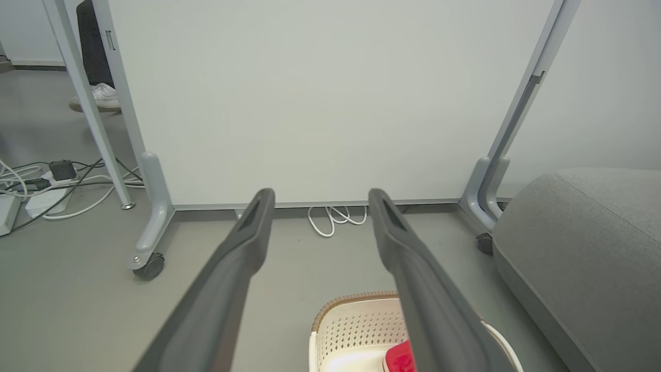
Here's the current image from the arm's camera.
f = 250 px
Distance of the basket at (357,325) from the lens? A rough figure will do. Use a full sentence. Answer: The range from the camera to the basket at (357,325) is 0.46 meters.
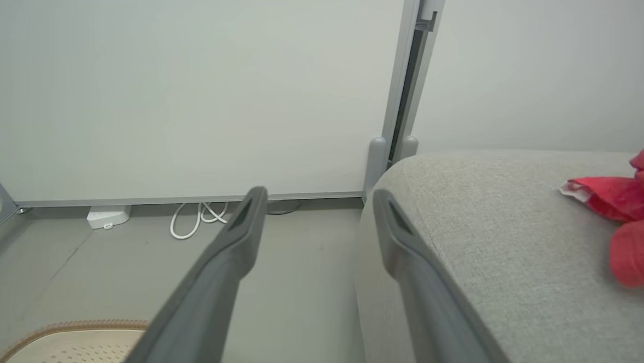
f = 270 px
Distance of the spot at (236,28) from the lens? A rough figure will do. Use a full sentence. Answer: The range from the camera to the spot at (236,28) is 0.47 meters.
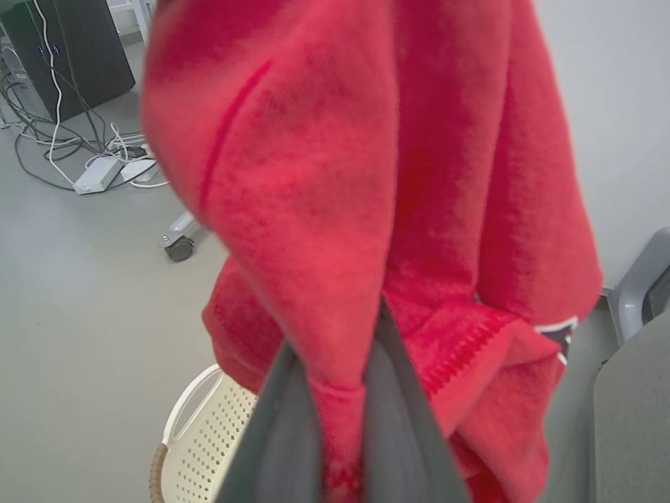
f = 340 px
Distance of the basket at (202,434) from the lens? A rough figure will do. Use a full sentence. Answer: The range from the camera to the basket at (202,434) is 0.45 meters.
